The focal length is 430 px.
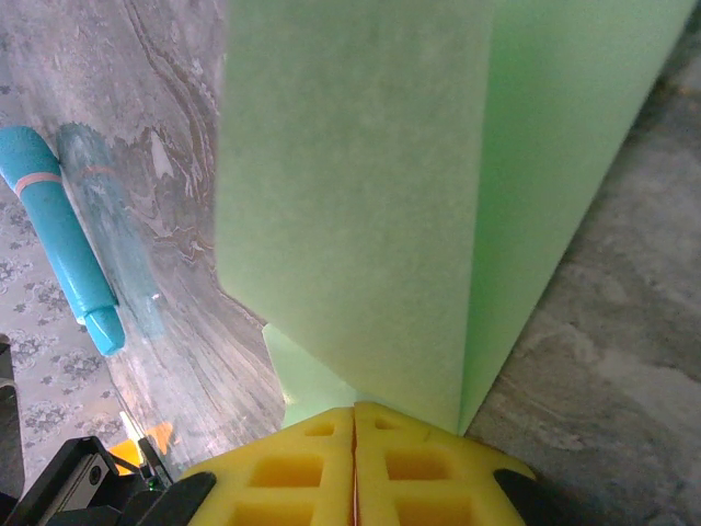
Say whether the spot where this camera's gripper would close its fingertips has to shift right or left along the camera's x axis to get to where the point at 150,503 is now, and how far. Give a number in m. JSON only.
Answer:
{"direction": "left", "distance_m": 0.060}

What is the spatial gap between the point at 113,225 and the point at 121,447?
19.13 inches

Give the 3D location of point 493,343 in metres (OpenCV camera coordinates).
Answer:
(0.020, 0.012, 0.062)

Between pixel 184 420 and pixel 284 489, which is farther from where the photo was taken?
pixel 184 420

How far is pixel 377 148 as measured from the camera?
0.067 meters

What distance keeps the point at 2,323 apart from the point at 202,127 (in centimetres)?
65.9

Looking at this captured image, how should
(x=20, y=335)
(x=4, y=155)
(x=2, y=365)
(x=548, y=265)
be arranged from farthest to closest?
(x=20, y=335) → (x=4, y=155) → (x=2, y=365) → (x=548, y=265)

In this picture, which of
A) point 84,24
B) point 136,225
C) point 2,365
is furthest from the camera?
point 136,225

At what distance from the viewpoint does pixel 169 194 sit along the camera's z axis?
0.165 m

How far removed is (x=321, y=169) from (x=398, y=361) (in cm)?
3.7

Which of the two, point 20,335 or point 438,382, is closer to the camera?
point 438,382

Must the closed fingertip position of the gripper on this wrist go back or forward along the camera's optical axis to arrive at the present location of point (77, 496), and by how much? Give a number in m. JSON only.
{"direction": "forward", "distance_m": 0.048}

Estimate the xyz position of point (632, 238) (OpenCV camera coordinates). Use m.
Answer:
(0.030, -0.003, 0.045)

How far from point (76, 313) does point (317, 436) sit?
0.351 metres

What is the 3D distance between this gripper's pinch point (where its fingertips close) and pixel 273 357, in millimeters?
34

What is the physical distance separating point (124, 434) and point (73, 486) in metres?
0.673

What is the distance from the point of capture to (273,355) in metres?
0.116

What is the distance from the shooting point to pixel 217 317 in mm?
162

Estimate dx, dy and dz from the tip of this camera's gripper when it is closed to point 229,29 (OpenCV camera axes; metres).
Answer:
(-0.029, -0.088, 0.002)

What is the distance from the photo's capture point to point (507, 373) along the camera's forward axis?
6.3 centimetres

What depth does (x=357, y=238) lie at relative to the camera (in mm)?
75

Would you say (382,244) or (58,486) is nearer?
(382,244)

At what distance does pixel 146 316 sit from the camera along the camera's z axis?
278 mm

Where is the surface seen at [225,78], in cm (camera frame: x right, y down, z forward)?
(-3.1, -4.5, 10.2)

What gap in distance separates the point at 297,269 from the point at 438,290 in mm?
37

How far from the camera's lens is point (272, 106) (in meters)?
0.085

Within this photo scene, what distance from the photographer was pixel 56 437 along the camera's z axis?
650mm
